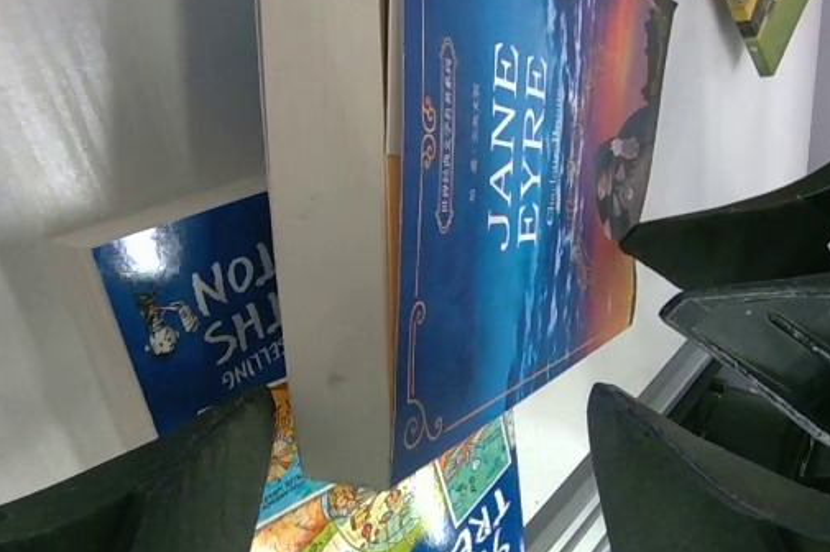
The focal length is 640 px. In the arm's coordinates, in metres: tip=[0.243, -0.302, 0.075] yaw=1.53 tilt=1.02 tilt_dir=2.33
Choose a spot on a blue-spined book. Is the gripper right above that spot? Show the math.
Blue-spined book: pixel (538, 30)
Spot straight below the gripper: (428, 402)
Offset right in the picture ≈ 0.047 m
Offset up in the picture ≈ 0.089 m
Picture right, in the arm's axes = (cos(yaw), sin(yaw)) = (cos(1.53), sin(1.53)) = (0.041, 0.999)
Picture up, in the arm's axes = (-sin(yaw), cos(yaw)) = (-0.999, 0.041)
Move = offset right × picture right + offset up × picture up = 0.047 × (0.041, 0.999) + 0.089 × (-0.999, 0.041) = (-0.087, 0.051) m
Target = tip + move = (0.243, -0.302) + (-0.087, 0.051) = (0.156, -0.251) m
Length of the move = √((-0.087)² + 0.051²) = 0.101 m
Lined up (within 0.02 m)? 0.101 ≥ 0.02, so no
